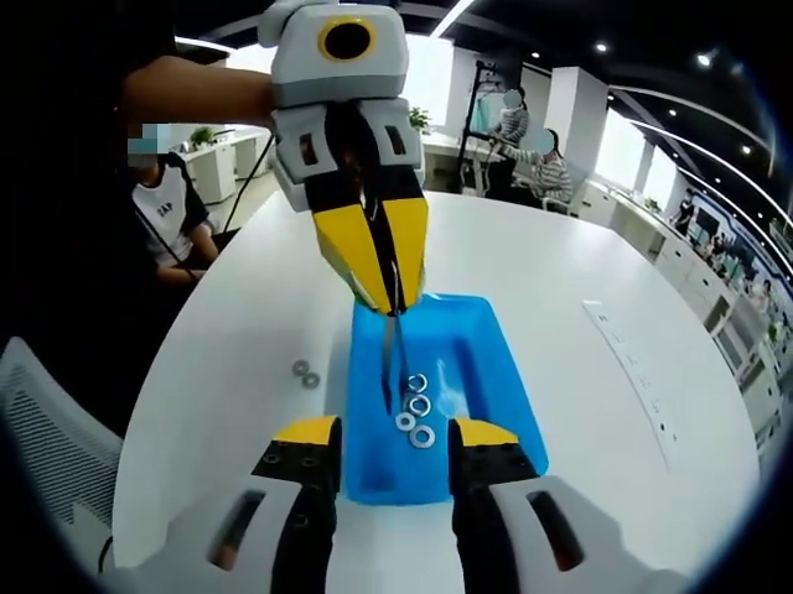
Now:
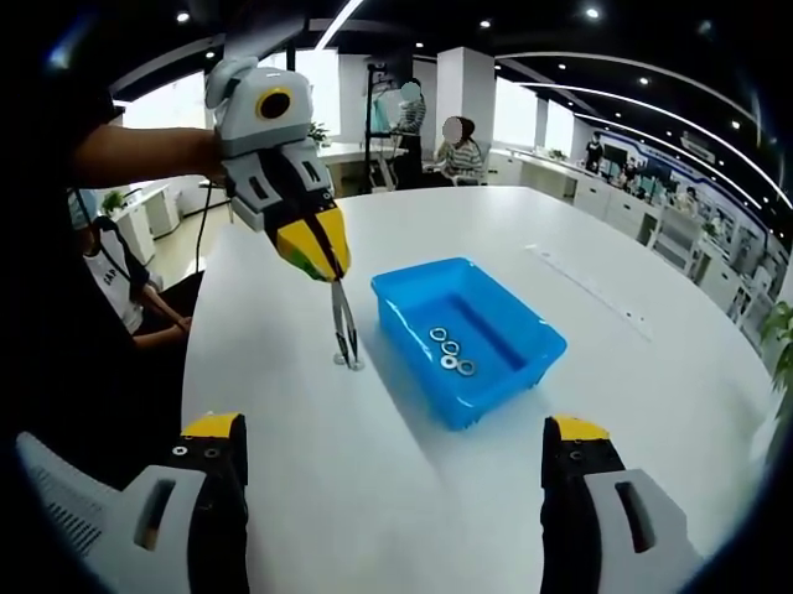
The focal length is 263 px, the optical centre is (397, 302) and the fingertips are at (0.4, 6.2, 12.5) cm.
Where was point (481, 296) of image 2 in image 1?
[486, 351]
